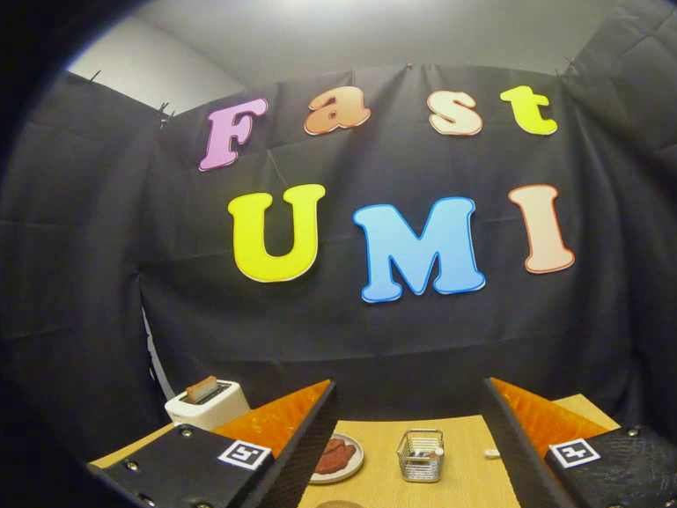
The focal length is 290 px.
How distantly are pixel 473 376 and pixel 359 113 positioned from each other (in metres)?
1.012

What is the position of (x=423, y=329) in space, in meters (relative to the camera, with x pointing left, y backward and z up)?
(-0.215, -0.707, -0.228)

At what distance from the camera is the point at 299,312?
2.604ft

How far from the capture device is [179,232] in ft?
3.110

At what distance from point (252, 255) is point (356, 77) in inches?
33.17

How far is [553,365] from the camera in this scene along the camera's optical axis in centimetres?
59.3

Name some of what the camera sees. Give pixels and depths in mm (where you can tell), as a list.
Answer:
- white toaster (206, 403): 507 mm
- wooden table (464, 506)
- white plate (337, 458): 450 mm
- small wire basket (422, 456)

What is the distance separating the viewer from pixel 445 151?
78.3cm

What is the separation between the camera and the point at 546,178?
0.690m

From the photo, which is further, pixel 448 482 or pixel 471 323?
pixel 471 323

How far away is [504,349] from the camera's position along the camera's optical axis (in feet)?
2.101

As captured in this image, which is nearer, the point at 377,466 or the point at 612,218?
the point at 377,466

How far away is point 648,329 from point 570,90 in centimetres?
109.4

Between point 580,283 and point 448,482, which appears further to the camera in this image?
point 580,283

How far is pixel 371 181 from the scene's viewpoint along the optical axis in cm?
81.5

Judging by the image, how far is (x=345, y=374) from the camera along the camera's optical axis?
737 mm

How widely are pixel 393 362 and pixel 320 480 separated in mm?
417

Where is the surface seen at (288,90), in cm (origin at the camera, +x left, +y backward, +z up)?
(25.3, -98.3, 74.9)
